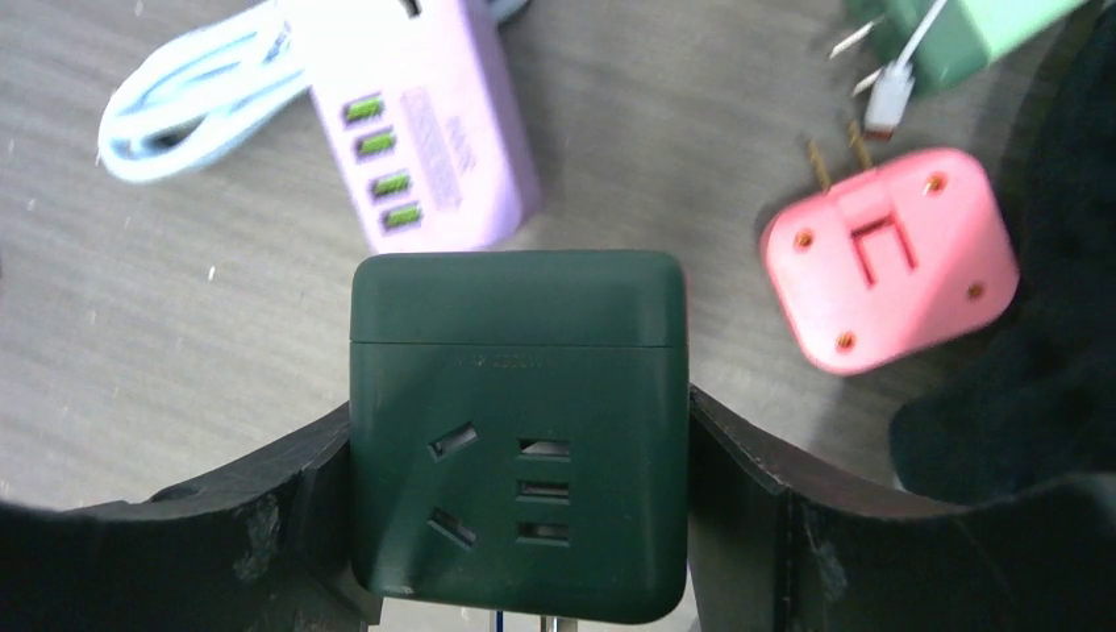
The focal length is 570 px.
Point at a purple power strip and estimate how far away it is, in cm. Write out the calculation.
Position in the image: (404, 65)
Endpoints: (329, 139), (510, 87)
Apparent span = √((510 − 329)² + (139 − 87)²) = 188 px
True span ≈ 5.6 cm
Distance = focal length × true span / apparent span = 570 × 5.6 / 188 = 17.0 cm
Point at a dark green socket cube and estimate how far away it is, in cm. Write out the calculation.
Position in the image: (521, 374)
Endpoints: (352, 437), (686, 437)
Apparent span = 686 − 352 = 334 px
True span ≈ 5.2 cm
Distance = focal length × true span / apparent span = 570 × 5.2 / 334 = 8.9 cm
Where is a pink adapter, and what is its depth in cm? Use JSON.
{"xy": [888, 257], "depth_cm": 17.4}
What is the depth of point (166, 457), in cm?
26.2
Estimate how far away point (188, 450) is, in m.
0.259
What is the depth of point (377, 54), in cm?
15.5
